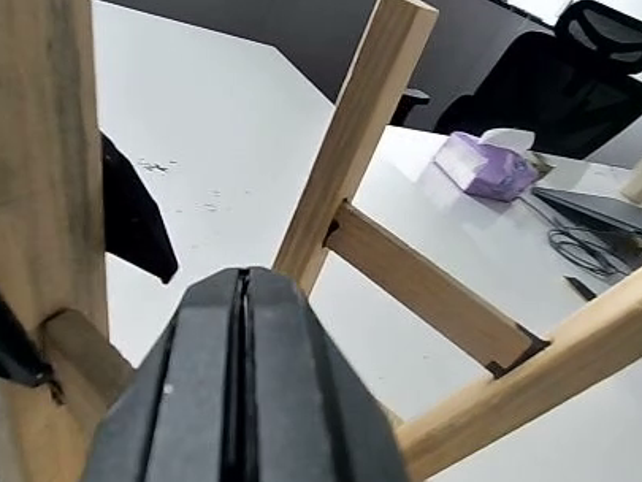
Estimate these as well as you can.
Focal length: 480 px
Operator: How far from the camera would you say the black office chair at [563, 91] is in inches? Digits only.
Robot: 68.8
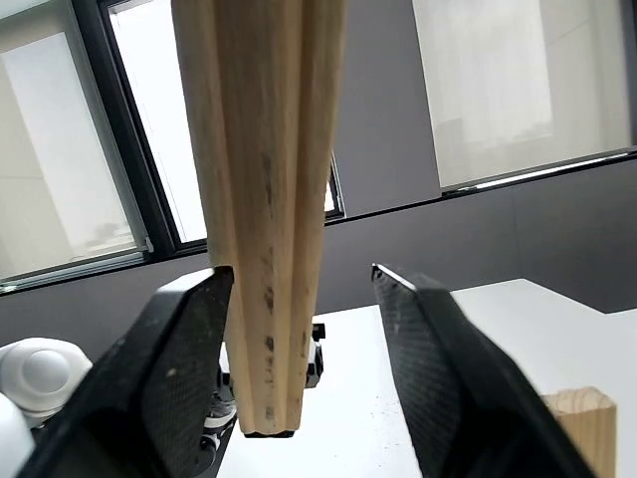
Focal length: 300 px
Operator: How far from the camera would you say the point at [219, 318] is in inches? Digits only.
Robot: 3.5
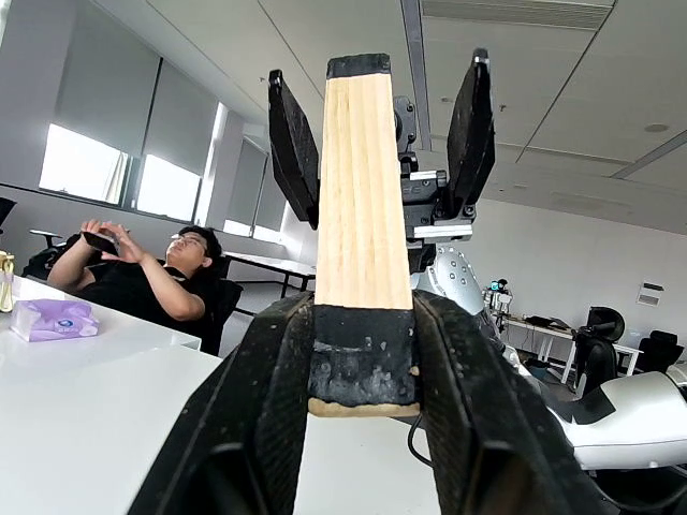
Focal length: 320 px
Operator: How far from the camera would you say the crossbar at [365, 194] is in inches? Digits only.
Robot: 4.4
